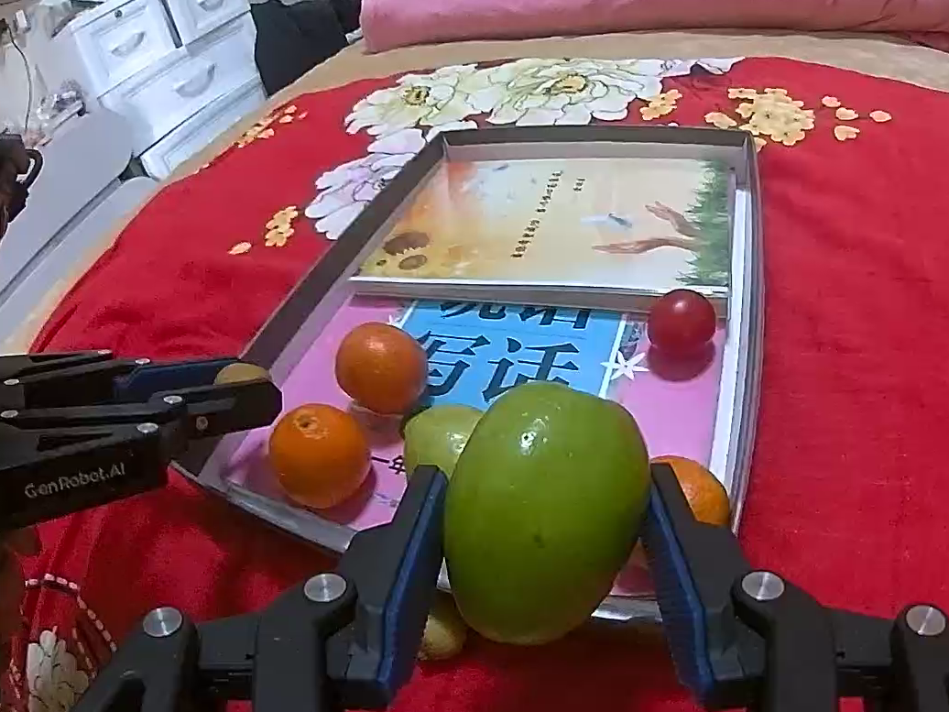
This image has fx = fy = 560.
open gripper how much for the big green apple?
1.4 inches
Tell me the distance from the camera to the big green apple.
3.5 inches
